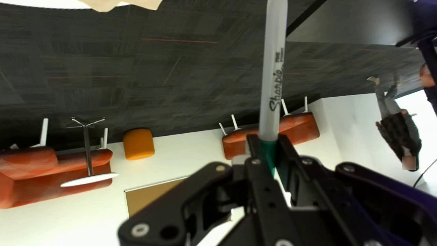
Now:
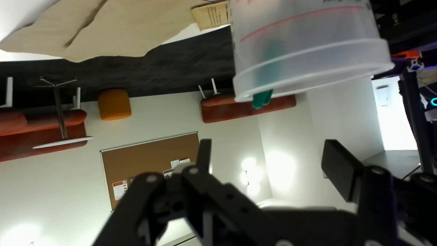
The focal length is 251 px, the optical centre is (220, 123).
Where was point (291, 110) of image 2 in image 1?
[316, 142]
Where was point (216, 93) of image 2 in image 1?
[237, 128]
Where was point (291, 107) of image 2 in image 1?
[315, 139]
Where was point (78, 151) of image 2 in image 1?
[103, 191]
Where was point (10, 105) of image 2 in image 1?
[43, 144]
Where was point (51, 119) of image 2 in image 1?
[80, 158]
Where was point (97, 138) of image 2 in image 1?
[121, 177]
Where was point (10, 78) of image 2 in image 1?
[46, 120]
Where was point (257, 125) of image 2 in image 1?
hidden
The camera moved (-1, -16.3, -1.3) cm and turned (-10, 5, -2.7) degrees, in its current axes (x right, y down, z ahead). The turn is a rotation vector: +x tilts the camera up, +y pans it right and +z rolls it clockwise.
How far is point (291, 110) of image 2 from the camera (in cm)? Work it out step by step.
Match in image 1: (316, 142)
Lens distortion: small
Corrected for the turn = (316, 142) rotated by (10, -5, 2.7) degrees = (292, 102)
Disparity in y = 102 - 110 = -8 px, too small to triangulate
Depth ~ 515.8 cm
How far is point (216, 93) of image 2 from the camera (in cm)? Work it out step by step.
Match in image 1: (237, 128)
Lens distortion: small
Corrected for the turn = (237, 128) rotated by (10, -5, 2.7) degrees = (216, 84)
Disparity in y = 84 - 93 = -9 px, too small to triangulate
Depth ~ 577.0 cm
